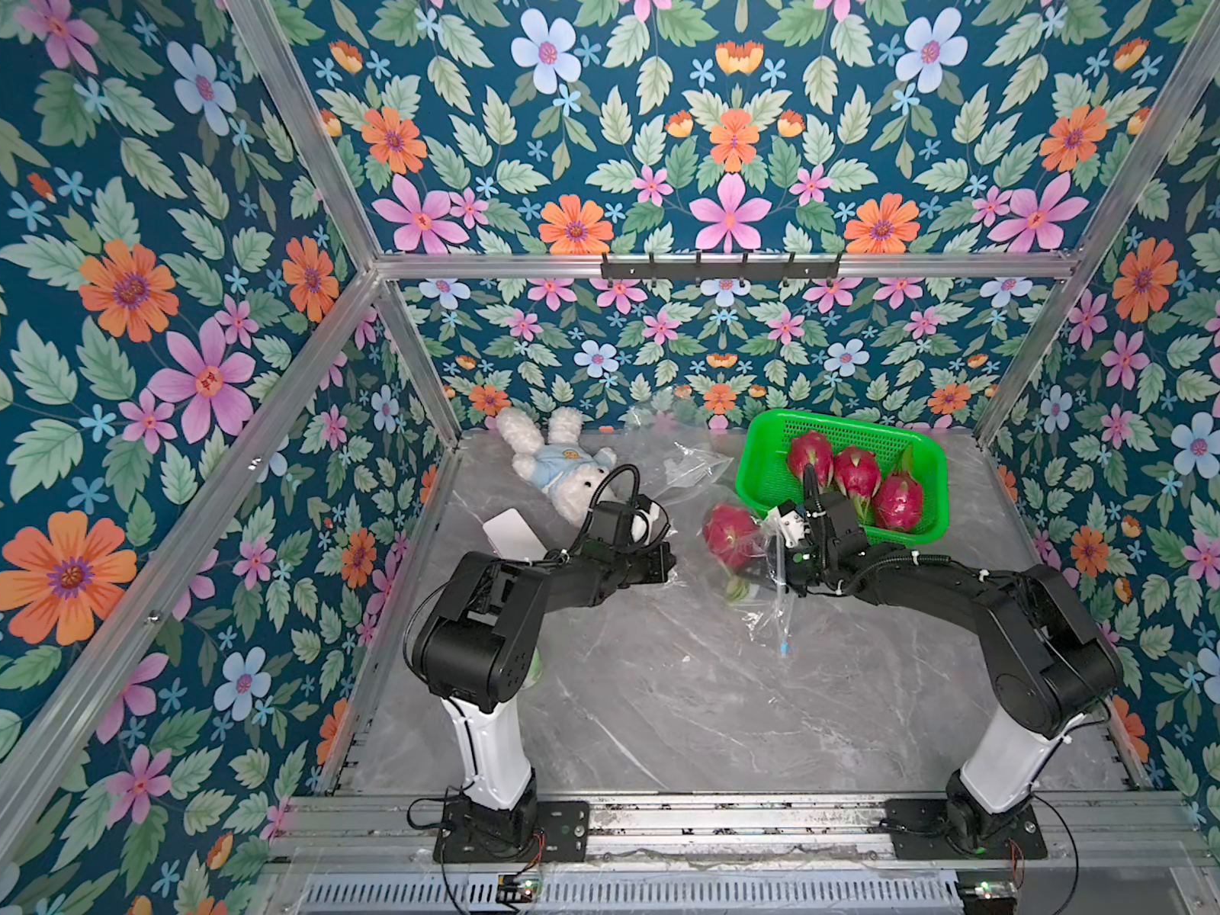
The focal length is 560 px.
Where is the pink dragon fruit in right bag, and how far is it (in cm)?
(858, 470), 104.5 cm
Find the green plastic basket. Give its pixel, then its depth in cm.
(765, 476), 114.0 cm
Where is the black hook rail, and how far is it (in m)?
(651, 269), 0.927 m
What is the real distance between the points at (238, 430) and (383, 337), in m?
0.382
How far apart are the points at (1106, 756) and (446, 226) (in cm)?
129.5
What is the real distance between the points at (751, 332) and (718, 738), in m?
0.715
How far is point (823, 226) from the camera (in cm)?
91.2
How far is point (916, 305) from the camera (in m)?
1.027
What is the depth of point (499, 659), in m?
0.503
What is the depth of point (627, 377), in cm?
115.3
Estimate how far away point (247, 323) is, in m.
0.710
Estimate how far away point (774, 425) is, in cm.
113.3
